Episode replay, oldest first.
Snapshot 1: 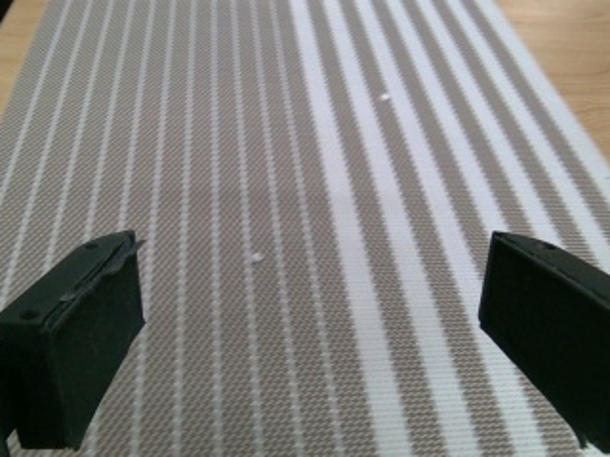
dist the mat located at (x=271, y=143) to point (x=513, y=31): 7.9 inches.
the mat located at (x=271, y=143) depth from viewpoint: 7.8 inches.
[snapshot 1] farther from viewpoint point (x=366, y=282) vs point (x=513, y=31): Point (x=513, y=31).
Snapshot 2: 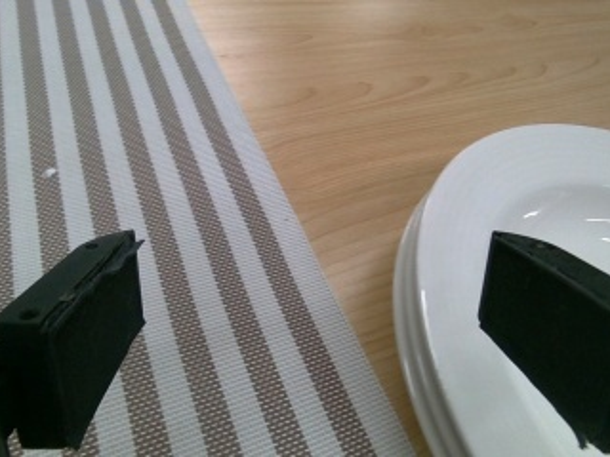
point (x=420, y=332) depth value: 5.1 inches.
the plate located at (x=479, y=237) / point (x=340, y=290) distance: 2.5 inches.
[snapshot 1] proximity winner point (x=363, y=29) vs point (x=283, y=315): Point (x=283, y=315).
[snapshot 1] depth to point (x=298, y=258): 6.6 inches.
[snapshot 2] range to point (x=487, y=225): 6.5 inches.
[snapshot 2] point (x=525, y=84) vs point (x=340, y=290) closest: Point (x=340, y=290).
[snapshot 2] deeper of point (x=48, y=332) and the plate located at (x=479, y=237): The plate located at (x=479, y=237).
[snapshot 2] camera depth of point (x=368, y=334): 7.1 inches.
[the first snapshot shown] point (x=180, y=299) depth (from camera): 5.9 inches.
